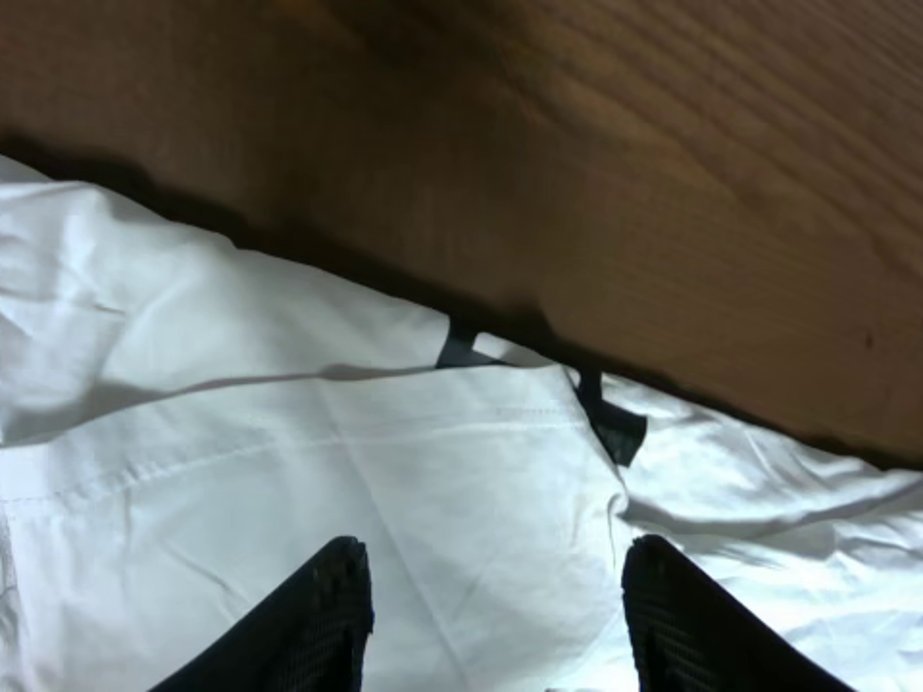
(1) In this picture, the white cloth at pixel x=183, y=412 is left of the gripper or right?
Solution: Going by the photo, left.
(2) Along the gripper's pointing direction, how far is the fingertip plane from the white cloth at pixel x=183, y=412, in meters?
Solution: 0.095 meters from the fingertips.
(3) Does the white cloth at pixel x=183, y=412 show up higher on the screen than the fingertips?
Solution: Yes.
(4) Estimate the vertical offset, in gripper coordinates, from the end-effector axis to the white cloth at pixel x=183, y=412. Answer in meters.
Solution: Move the gripper 0.032 meters down.
